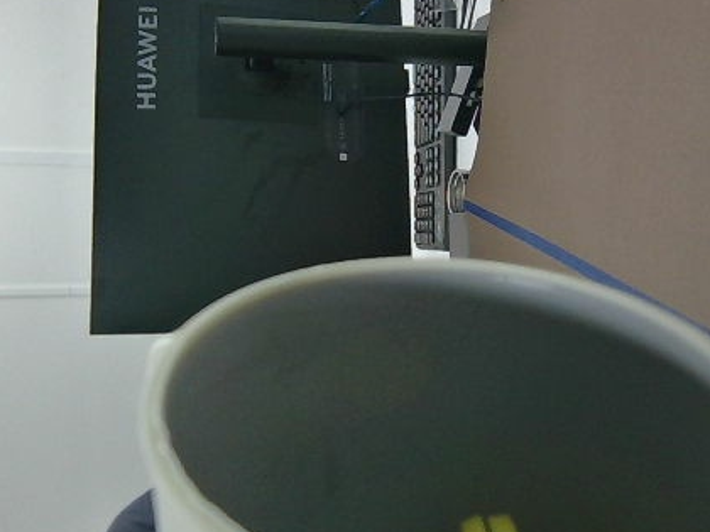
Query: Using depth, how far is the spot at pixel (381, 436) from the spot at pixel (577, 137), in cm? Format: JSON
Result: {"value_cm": 42.9}
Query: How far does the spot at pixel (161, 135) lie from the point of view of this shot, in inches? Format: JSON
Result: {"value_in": 29.8}
